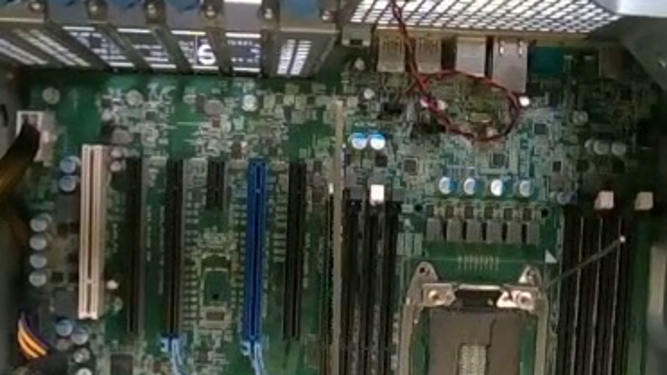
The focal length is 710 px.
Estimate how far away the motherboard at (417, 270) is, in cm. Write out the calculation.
Real size ≈ 31.9 cm
Endpoints: (25, 279), (645, 265)
Size in the image = √((645 − 25)² + (279 − 265)²) = 620 px
Depth = focal length × real size / size in the image = 710 × 31.9 / 620 = 36.5 cm
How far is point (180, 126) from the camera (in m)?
0.358
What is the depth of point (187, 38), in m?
0.277
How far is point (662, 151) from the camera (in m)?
0.353
